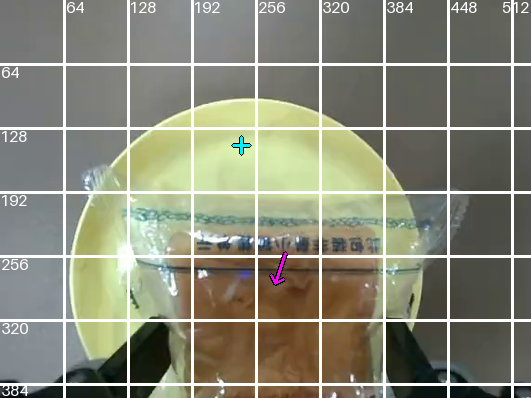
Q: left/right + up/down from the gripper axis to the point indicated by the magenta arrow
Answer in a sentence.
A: I'd say 0.0 centimeters left and 2.5 centimeters up.
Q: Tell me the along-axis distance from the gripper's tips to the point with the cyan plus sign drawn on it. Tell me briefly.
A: 5.9 centimeters forward.
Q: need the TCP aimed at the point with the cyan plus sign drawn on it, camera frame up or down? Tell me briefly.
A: Looks like up.
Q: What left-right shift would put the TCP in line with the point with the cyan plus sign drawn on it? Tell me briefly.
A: Best guess: 2.5 centimeters left.
